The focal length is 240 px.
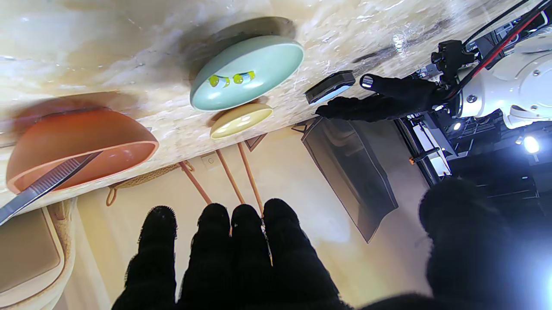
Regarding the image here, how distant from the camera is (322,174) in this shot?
0.777 meters

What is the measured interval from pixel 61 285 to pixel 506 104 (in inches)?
27.64

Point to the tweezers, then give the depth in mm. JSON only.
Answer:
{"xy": [47, 182], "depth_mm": 164}

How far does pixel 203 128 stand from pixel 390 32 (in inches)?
11.10

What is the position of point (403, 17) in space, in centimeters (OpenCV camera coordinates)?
(15.0, -14.9, 25.4)

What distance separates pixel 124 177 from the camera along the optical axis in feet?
1.478

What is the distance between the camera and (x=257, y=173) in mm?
655

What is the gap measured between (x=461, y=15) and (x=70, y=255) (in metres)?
0.727

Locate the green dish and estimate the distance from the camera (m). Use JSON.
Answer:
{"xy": [247, 71], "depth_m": 0.211}

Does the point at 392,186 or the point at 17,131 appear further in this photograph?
the point at 392,186

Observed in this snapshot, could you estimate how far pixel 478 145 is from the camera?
3.605 m

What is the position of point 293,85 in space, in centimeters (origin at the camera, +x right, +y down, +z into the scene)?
(4.0, -9.9, 33.7)

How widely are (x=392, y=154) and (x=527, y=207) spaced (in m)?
3.770

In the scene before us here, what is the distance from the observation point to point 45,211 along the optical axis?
39.7 centimetres

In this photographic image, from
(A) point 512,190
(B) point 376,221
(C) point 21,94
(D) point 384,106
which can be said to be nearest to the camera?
(C) point 21,94

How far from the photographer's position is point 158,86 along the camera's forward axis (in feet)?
0.587

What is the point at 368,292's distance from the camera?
65.8 centimetres

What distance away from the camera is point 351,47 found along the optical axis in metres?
0.284

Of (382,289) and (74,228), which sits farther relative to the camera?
(382,289)
